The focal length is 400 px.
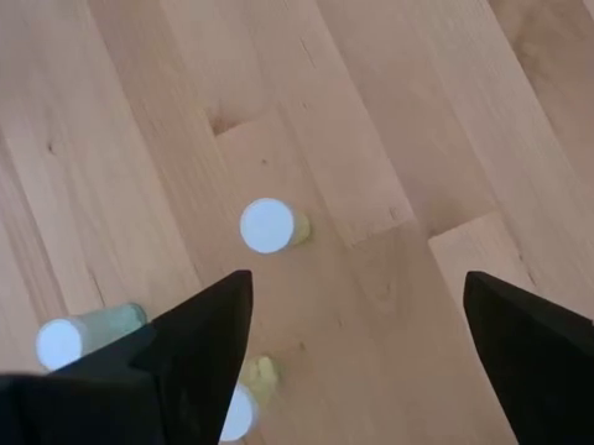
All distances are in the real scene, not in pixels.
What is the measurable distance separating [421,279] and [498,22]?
0.529ft

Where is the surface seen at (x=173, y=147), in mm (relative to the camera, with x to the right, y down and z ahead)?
(-80, -49, 269)

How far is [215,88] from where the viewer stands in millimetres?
265

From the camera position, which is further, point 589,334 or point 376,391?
point 376,391

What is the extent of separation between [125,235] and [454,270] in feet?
0.694

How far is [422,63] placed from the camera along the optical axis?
23.8cm

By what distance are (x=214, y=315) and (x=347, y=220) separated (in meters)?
0.173

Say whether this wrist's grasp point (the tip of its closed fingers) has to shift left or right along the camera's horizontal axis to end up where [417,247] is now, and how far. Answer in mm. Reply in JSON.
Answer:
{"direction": "right", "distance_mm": 54}

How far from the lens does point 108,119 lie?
11.00 inches

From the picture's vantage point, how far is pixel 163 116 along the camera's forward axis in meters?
0.271

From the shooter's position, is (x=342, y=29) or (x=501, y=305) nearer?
(x=501, y=305)

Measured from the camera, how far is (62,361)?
20.9cm

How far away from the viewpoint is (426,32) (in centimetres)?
23.9

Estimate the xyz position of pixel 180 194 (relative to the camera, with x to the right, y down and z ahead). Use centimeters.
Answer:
(-7.5, -1.8, 26.7)

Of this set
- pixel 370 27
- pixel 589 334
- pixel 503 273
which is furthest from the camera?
pixel 370 27

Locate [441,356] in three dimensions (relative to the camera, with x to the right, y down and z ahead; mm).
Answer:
(85, 79, 230)

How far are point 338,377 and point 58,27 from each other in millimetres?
304

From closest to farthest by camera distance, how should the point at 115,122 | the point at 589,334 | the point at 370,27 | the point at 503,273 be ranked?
the point at 589,334 < the point at 503,273 < the point at 370,27 < the point at 115,122

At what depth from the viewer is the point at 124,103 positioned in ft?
0.911

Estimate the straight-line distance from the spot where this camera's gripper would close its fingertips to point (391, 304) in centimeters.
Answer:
13.8

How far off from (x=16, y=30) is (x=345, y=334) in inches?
12.27

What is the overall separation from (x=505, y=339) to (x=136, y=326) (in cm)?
23.3

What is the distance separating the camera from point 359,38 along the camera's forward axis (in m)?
0.247

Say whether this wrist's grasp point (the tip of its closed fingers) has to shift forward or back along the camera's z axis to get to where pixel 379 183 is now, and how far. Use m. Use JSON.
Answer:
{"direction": "forward", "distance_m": 0.133}

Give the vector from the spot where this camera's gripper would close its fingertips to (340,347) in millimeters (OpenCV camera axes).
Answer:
(8, 58, 134)

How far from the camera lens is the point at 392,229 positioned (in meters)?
0.238

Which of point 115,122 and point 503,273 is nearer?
point 503,273
